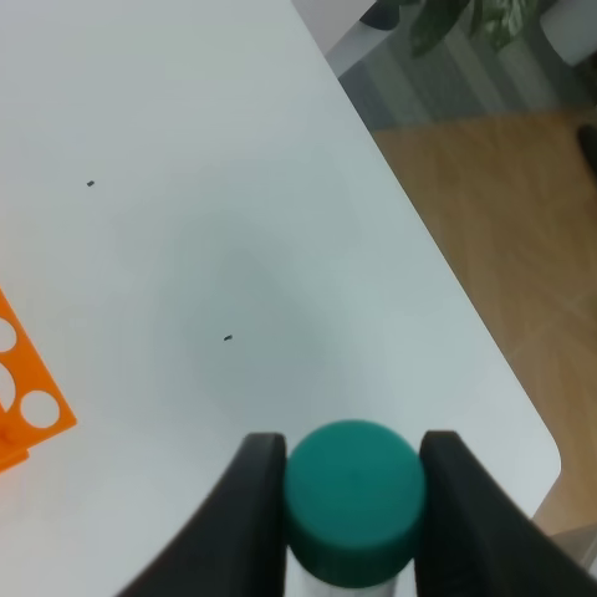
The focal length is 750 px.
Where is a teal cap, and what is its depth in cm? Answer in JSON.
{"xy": [353, 484], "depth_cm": 10.2}
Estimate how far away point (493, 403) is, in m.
0.647
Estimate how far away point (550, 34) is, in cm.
392.1
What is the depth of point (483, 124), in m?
2.821
